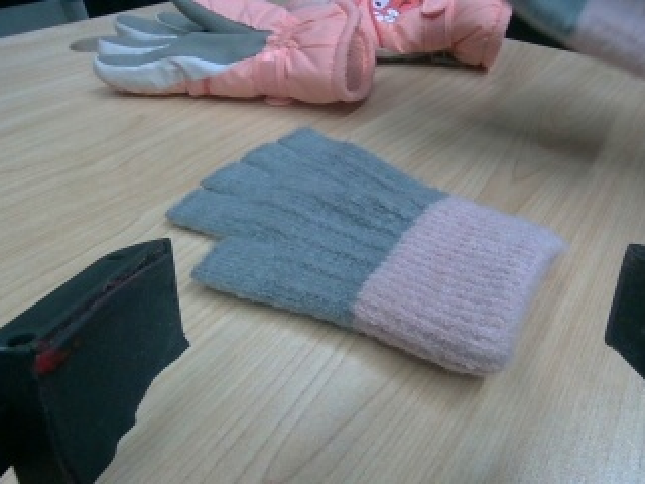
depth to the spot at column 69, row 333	62 mm
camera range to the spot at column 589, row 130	269 mm
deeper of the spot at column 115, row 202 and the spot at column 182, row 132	The spot at column 182, row 132
